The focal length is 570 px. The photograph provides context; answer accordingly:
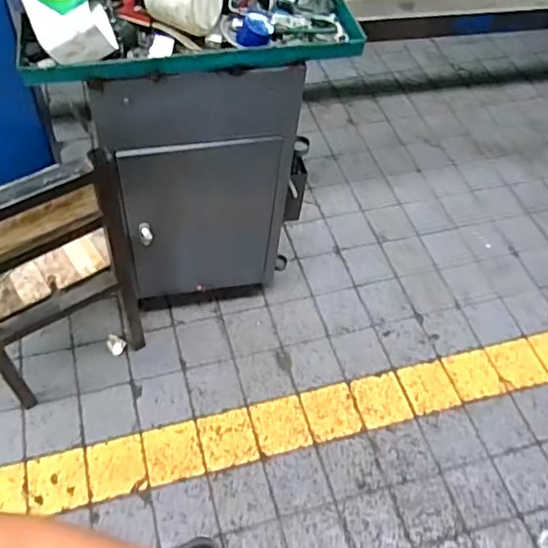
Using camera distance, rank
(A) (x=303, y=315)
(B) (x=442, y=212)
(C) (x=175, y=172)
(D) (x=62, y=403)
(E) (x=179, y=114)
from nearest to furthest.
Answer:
(E) (x=179, y=114), (C) (x=175, y=172), (D) (x=62, y=403), (A) (x=303, y=315), (B) (x=442, y=212)

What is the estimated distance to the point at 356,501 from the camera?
155.2cm

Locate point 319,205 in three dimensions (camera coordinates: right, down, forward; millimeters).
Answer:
(170, -262, 2163)

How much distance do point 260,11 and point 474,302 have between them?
4.073ft

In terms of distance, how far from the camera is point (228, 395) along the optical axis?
1698 mm

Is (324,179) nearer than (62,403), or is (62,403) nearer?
(62,403)

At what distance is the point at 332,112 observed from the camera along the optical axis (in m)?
2.49

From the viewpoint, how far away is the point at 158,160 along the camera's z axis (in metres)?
1.30

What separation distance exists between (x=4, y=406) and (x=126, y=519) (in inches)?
19.43

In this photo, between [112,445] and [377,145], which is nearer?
[112,445]

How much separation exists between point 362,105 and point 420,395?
1378 mm

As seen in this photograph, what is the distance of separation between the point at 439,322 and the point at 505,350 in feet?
0.71

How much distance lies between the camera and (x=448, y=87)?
2715 millimetres

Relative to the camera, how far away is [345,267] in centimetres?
201.5

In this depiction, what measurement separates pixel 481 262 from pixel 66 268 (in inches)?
55.59

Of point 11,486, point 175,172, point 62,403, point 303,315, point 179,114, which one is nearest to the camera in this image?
point 179,114

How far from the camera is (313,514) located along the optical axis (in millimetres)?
1529

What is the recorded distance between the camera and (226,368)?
1.74 meters

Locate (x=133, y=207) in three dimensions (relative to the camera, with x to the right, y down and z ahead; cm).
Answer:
(-34.6, -16.5, 137.8)

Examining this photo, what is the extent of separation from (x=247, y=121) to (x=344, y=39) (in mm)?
271

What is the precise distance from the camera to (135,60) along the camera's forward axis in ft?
3.48

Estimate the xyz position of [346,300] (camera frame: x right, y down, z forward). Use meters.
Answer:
(0.241, 0.087, 1.930)
